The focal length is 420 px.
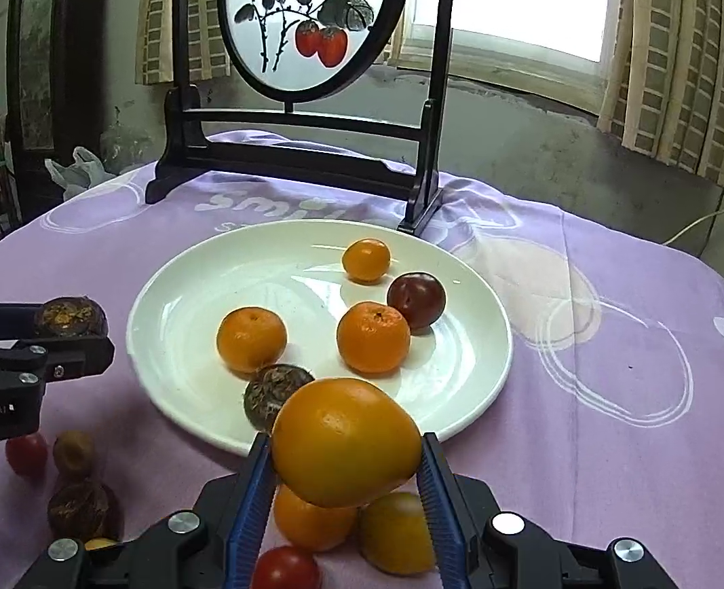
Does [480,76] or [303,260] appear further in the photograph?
[480,76]

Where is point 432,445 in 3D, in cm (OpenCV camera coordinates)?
(2.0, 4.1, 10.8)

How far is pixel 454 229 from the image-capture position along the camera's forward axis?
17.57 inches

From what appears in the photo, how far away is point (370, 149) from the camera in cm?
109.7

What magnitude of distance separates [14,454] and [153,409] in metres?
0.095

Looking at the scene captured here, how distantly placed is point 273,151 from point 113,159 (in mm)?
1199

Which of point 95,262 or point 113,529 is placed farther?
point 95,262

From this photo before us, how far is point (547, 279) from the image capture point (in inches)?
14.42

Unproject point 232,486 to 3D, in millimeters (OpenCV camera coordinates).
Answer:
(-31, 45, 89)

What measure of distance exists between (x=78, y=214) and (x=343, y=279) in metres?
0.363

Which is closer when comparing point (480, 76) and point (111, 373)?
point (111, 373)

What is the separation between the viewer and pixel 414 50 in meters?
0.932

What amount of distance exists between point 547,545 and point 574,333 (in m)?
0.276

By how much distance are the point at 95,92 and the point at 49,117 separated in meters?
0.201

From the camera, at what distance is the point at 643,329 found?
314mm

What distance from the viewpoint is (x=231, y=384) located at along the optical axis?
24.1 centimetres

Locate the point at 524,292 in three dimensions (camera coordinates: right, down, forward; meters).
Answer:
(0.143, -0.004, 0.349)

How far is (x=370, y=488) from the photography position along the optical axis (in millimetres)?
98

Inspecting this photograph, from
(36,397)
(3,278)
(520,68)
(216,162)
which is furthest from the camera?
(520,68)

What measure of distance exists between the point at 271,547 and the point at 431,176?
37.6 cm

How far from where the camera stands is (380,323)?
0.245 metres

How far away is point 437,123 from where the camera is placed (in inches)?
15.60

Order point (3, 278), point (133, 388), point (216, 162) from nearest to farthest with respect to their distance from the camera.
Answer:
point (133, 388) < point (3, 278) < point (216, 162)
